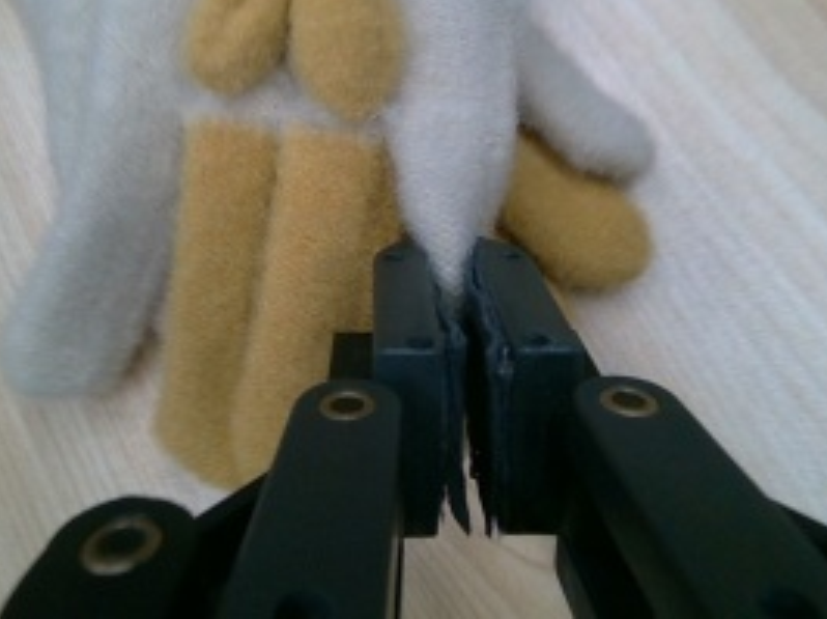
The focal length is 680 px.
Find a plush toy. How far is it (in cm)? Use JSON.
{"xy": [290, 48], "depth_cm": 11.2}
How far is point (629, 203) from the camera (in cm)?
13.2
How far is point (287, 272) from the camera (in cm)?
9.5
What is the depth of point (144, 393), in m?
0.135
